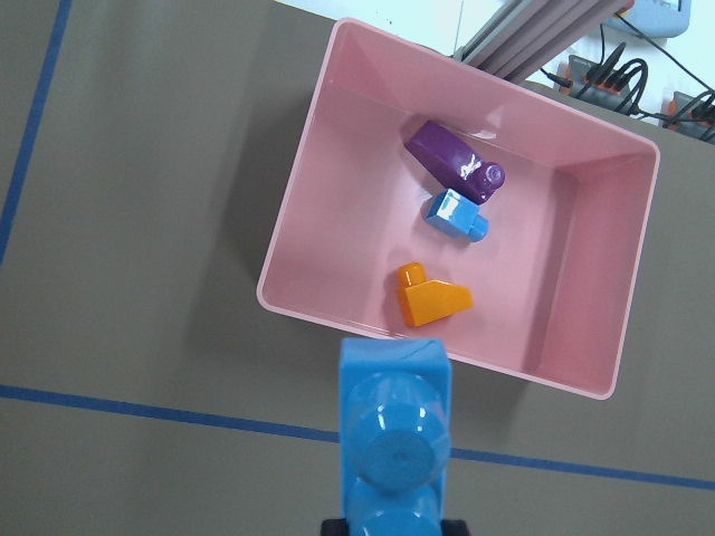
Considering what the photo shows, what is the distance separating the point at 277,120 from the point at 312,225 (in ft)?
0.349

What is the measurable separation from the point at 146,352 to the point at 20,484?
14.4 cm

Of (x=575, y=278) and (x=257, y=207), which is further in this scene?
(x=575, y=278)

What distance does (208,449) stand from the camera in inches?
18.31

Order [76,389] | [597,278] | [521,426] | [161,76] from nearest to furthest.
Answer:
[76,389] < [161,76] < [597,278] < [521,426]

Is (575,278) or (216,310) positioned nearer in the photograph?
(216,310)

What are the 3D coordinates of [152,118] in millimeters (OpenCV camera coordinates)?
(-186, -138, 471)

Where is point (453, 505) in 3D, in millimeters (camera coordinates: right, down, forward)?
(95, 235, 520)

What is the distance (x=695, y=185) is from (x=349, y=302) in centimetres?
45.2

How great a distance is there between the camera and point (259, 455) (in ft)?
1.561

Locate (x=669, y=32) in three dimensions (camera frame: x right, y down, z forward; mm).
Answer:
(439, -336, 727)

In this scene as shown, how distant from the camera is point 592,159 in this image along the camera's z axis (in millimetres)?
533

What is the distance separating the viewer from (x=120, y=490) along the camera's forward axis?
44.5 centimetres

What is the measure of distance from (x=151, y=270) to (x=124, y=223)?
0.155 feet

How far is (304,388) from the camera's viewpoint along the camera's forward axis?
49.0 cm

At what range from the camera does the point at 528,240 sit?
559mm

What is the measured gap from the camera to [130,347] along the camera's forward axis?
454 mm

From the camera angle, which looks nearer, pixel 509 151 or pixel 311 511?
pixel 311 511

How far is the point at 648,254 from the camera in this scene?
0.600 metres

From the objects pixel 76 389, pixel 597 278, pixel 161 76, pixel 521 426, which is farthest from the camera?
pixel 521 426

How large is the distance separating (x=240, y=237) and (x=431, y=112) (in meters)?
0.228

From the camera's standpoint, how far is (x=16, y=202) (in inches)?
17.29

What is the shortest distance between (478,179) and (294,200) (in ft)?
0.583
